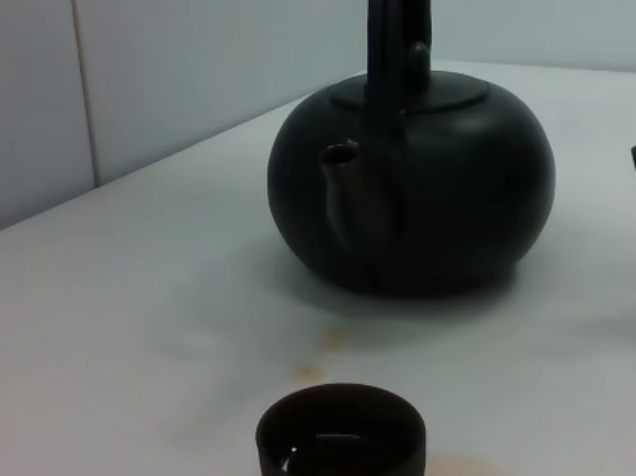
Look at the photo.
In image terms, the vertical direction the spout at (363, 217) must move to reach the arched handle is up.
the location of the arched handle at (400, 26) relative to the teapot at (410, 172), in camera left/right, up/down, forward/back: 0.4 cm left, 5.8 cm up and 0.0 cm forward
